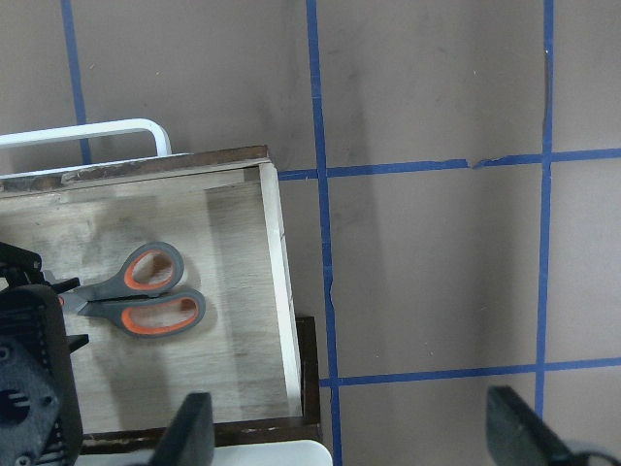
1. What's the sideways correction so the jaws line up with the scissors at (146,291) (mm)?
left: 150
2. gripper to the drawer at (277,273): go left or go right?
left
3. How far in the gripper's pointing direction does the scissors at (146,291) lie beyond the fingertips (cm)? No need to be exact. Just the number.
21
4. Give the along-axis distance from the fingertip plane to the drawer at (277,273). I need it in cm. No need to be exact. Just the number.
17
